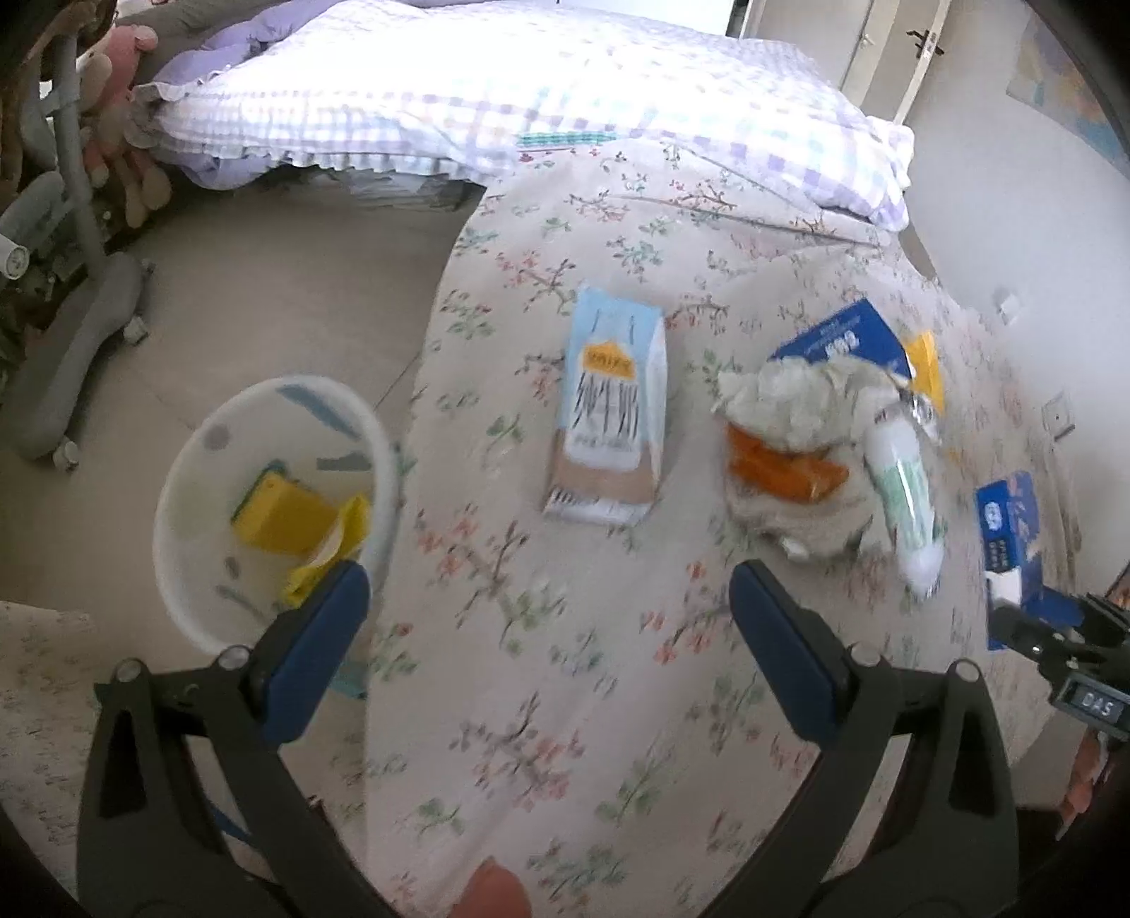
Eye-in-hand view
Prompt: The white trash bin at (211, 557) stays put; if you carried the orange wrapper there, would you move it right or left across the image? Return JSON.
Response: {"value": "left"}

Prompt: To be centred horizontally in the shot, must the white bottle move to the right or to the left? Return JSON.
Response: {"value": "left"}

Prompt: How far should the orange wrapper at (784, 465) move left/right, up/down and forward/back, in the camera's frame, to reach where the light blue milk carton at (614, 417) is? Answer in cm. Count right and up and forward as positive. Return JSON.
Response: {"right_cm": -9.6, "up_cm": 2.4, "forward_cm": -1.1}

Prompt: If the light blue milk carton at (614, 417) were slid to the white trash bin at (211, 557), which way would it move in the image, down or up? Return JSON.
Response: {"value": "down"}

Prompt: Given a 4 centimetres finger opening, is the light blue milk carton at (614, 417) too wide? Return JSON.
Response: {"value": true}

